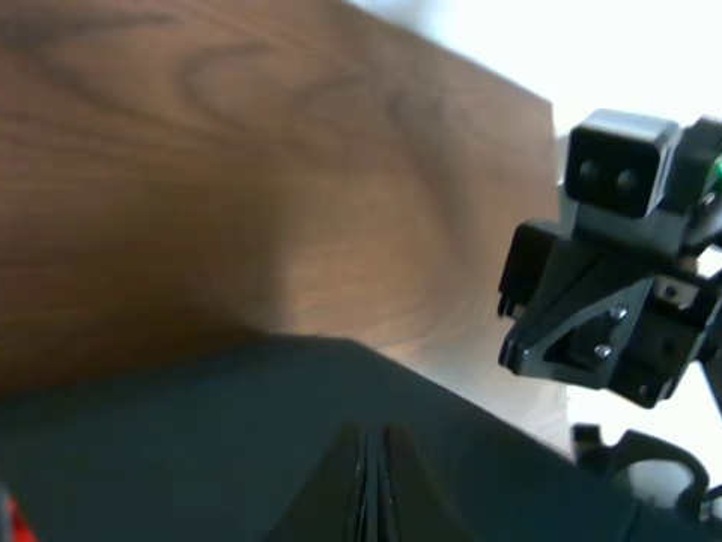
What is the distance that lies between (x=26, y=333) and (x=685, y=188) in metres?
0.339

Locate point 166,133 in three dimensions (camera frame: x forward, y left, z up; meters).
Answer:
(0.316, 0.125, 0.089)

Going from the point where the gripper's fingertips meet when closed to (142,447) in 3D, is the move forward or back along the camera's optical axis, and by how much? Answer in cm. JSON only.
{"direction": "forward", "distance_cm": 9.0}

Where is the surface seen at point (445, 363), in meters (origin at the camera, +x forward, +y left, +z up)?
(0.592, -0.103, -0.112)

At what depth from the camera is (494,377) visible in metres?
0.702

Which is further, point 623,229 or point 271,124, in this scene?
point 271,124

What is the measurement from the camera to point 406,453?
0.077m

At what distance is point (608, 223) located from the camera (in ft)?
0.799

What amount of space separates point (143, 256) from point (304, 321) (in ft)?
0.480

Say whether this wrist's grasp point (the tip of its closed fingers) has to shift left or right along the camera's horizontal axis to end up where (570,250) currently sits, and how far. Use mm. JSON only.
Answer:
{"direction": "right", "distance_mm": 103}

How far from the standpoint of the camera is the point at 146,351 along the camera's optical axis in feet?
0.994

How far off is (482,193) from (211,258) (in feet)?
1.464

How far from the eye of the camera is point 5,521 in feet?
0.547

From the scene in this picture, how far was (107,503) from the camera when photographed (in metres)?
0.152

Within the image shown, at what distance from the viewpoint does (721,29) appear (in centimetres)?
70.9

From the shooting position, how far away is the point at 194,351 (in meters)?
0.329

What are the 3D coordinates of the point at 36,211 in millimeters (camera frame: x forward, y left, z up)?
(258, 171, 31)

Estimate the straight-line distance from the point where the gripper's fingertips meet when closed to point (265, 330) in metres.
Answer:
0.292

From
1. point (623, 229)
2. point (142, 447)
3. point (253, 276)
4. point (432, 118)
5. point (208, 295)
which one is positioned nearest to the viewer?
point (142, 447)

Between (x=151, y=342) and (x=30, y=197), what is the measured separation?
4.14 inches

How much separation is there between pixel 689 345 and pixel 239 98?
0.324m

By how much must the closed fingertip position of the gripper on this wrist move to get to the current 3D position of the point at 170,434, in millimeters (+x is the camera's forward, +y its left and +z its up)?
(102, 77, -32)

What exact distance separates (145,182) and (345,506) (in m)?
0.289

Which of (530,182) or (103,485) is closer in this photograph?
(103,485)

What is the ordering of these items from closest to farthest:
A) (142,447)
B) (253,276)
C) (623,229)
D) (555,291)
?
1. (142,447)
2. (555,291)
3. (623,229)
4. (253,276)

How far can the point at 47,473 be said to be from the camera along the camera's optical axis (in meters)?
0.167

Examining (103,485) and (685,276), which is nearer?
(103,485)
